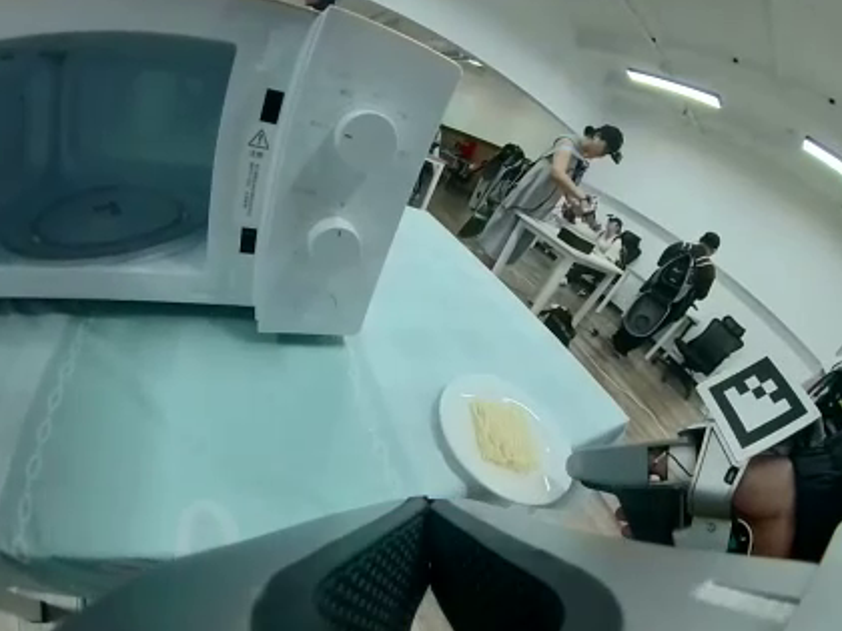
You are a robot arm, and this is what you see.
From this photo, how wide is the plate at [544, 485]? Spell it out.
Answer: six inches
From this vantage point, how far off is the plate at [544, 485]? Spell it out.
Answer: ten inches
